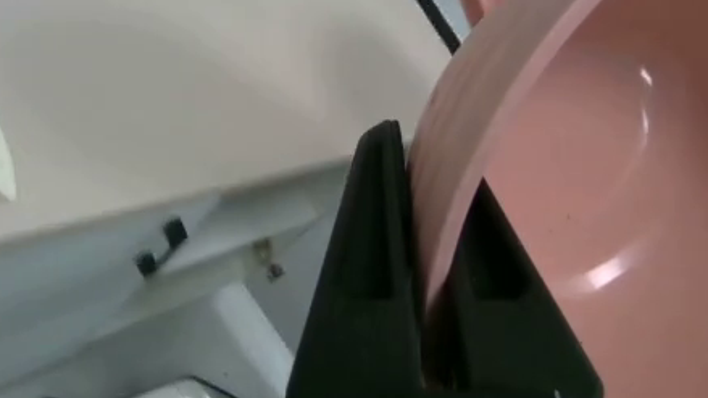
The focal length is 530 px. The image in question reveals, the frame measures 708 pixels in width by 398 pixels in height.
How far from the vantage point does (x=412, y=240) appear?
88 mm

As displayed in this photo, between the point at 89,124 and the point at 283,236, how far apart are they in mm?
662

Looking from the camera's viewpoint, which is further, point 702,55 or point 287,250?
point 287,250

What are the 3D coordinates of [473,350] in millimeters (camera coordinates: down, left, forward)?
(20, -16, 70)

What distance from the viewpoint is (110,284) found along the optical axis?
1.798 ft

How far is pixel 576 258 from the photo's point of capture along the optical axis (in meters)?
0.165

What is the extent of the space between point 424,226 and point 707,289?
0.125m

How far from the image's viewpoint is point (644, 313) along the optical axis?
0.161 meters

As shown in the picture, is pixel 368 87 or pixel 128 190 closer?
pixel 128 190

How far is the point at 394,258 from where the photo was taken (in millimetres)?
82

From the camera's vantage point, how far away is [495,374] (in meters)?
0.067

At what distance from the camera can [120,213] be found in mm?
360

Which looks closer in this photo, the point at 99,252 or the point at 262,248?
the point at 99,252

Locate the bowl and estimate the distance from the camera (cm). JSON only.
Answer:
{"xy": [650, 152], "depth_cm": 15.9}

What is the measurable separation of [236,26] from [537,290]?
20.10 inches

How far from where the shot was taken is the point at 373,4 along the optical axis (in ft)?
2.401

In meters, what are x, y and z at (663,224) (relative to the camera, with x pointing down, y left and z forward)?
(0.008, -0.099, 0.163)

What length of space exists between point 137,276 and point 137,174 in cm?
23.5
